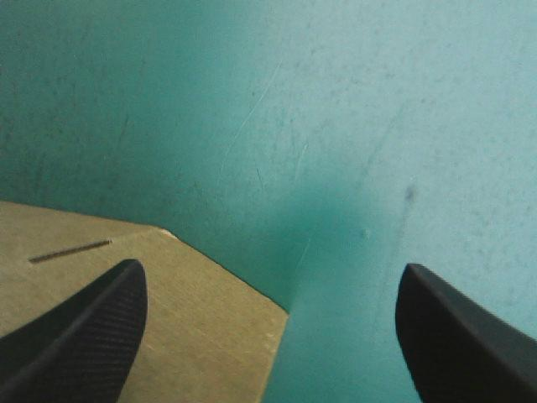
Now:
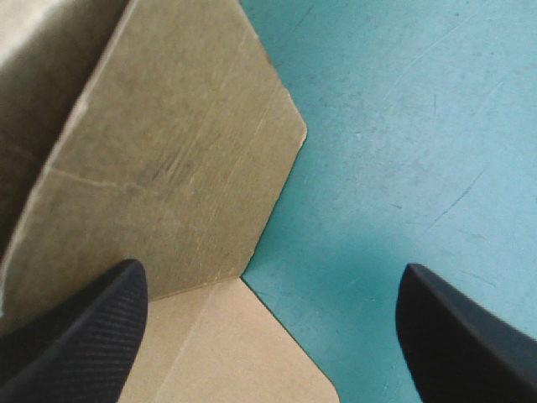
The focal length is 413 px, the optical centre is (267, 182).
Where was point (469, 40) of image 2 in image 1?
[268, 113]
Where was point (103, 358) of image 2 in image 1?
on the gripper
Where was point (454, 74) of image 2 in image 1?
[265, 147]
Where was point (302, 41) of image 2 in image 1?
[129, 152]
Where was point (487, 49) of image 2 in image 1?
[284, 117]
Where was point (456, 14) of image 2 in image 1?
[251, 93]
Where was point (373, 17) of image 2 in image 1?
[183, 113]
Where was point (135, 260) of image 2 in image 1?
on the gripper
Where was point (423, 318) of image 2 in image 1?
on the gripper
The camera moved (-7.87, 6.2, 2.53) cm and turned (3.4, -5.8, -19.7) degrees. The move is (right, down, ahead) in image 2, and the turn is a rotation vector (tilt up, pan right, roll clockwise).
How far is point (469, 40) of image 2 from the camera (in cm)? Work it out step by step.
Same point in image 1: (268, 113)
Lens distortion: small
Corrected for the turn = (268, 113) rotated by (-3.4, 5.8, 19.7) degrees = (328, 149)
Parallax in x = 328 - 469 = -141 px
Pixels from centre = 328 - 267 = 61 px
Depth = (focal length * move right - pixels from centre * move ahead) / parallax = (413 * (-7.87) - 61 * 2.53) / (-141) = (-3250.31 - 154.33) / (-141) = -3404.64 / (-141) = 24.1 cm
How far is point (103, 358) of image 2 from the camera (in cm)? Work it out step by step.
Same point in image 1: it moves with the camera, so can't triangulate
Estimated depth: about 9.5 cm
